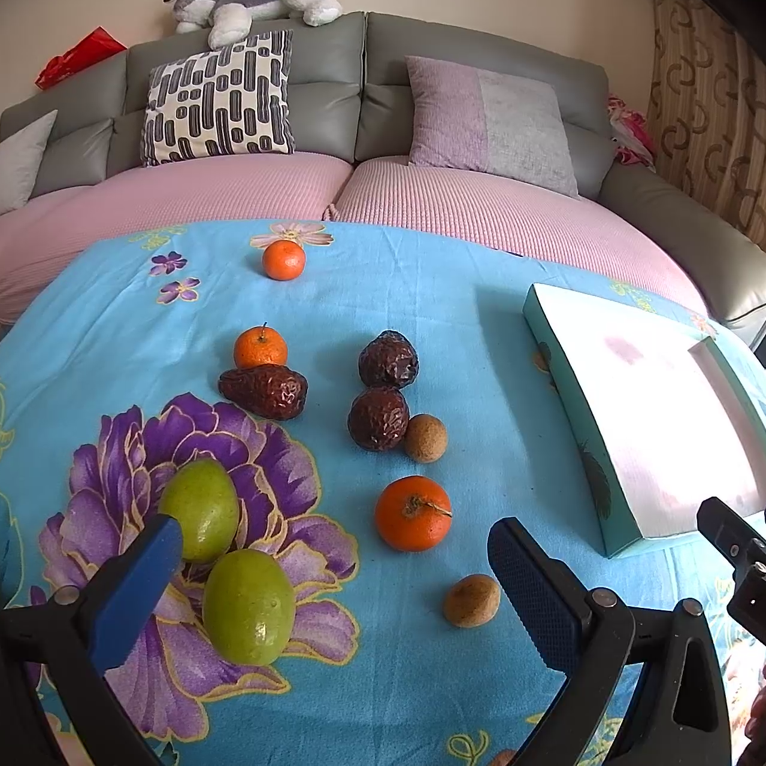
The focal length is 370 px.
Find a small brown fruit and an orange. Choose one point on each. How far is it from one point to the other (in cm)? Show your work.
Small brown fruit: at (470, 605), depth ~ 12.9 cm
Orange: at (414, 510), depth ~ 14.7 cm
Gap across the image ~ 4.5 cm
Depth gap = 14.7 - 12.9 = 1.8 cm
Distance = sqrt(gap across the image**2 + depth gap**2) = sqrt(4.5**2 + 1.8**2) = 4.8 cm
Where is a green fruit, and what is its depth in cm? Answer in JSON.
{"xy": [247, 596], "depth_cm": 11.9}
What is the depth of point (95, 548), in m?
0.148
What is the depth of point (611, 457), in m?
0.154
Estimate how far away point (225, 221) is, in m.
0.382
